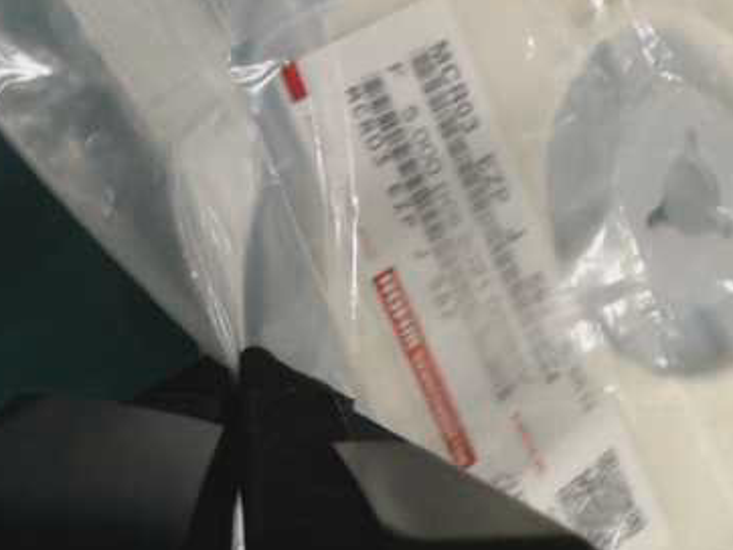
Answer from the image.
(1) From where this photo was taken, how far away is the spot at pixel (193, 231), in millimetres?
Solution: 171 mm
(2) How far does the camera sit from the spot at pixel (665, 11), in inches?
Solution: 8.3 in
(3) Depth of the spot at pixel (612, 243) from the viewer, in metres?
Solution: 0.202 m
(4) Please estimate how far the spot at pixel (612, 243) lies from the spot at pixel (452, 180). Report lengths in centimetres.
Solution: 2.9 cm
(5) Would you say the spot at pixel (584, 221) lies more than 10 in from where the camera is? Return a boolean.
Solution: false
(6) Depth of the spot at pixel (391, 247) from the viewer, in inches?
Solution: 7.3 in
